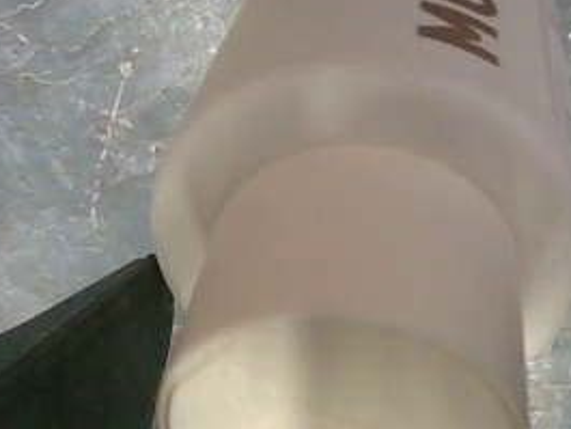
- lens-to-spot at (268, 421) distance: 4.1 inches
- depth to the spot at (294, 74): 4.6 inches
- depth of the upright cream bottle at pixel (371, 171): 4.1 inches
